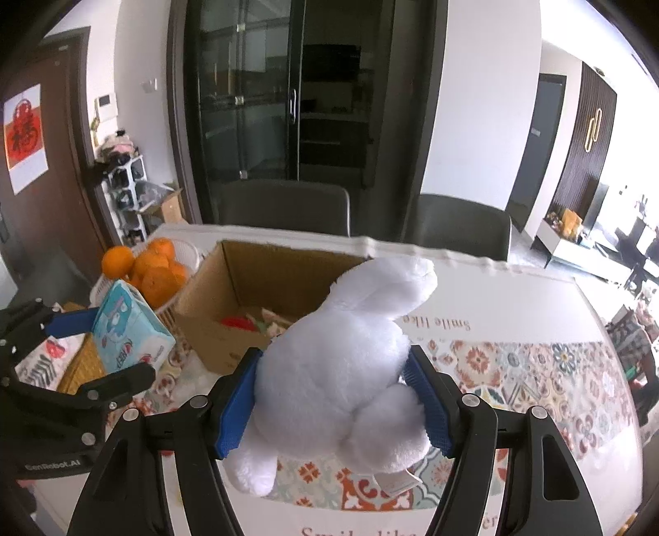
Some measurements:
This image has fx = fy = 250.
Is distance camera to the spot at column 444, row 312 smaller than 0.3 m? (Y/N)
N
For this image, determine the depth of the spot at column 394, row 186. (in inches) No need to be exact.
61 in
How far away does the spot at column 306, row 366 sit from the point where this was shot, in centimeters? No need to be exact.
9 cm
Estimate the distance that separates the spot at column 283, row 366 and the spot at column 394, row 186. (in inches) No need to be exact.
65 in
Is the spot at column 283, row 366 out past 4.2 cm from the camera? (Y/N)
Y
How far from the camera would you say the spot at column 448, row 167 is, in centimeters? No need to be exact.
120 cm
